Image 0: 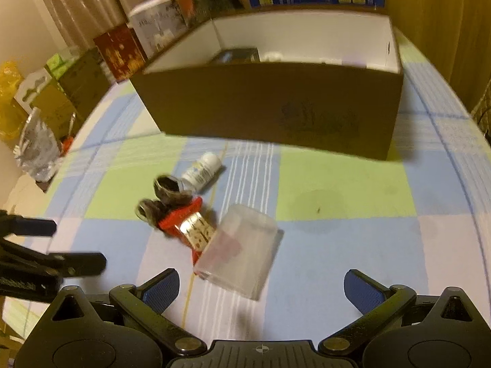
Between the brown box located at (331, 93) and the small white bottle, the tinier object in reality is the small white bottle.
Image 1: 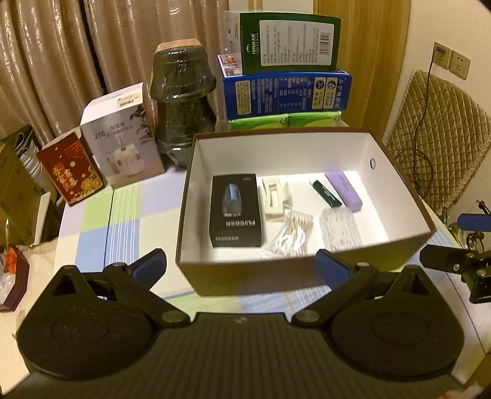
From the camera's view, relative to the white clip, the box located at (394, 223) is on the right.
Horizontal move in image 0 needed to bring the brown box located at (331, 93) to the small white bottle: left.
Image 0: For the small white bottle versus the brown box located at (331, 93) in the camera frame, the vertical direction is down.
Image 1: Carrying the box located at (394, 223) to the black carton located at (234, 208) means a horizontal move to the left in the frame.
